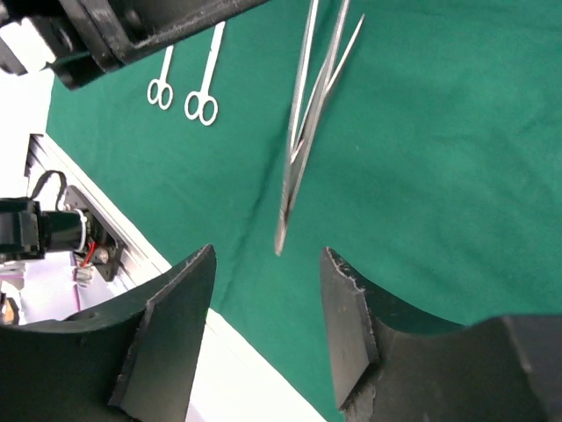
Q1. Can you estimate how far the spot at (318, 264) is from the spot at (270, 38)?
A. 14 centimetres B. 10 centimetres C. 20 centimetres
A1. C

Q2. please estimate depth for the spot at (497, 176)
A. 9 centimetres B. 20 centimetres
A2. B

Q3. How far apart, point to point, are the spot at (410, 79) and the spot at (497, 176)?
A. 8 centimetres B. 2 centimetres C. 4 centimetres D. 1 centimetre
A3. A

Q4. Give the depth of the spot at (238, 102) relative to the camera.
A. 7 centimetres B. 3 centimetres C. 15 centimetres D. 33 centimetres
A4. D

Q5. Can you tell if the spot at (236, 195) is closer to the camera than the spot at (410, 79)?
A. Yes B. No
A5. B

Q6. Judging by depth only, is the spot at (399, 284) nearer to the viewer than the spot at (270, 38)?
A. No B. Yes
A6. B

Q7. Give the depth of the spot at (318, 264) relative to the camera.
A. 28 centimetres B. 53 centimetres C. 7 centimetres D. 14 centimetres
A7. A

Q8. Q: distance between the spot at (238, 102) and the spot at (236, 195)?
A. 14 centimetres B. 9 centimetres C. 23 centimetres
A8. B

